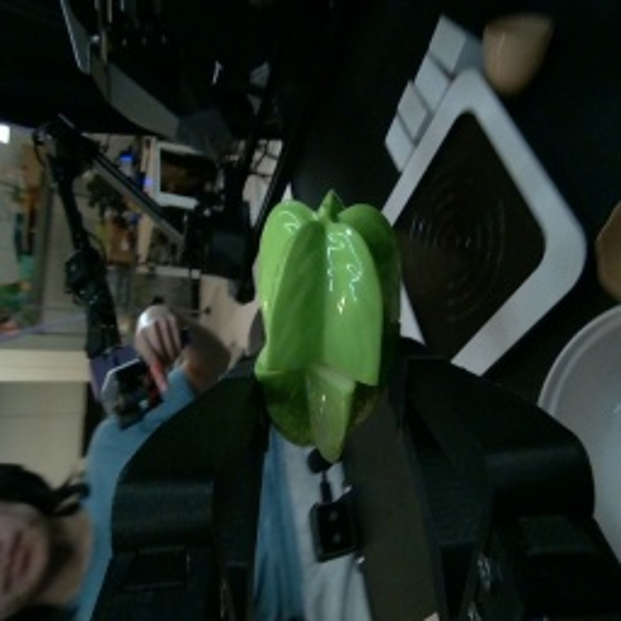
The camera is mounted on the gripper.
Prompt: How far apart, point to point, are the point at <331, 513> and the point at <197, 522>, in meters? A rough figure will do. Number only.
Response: 0.40

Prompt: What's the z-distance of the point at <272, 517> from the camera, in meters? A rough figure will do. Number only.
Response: 0.78

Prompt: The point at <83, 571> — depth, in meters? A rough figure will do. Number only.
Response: 0.69

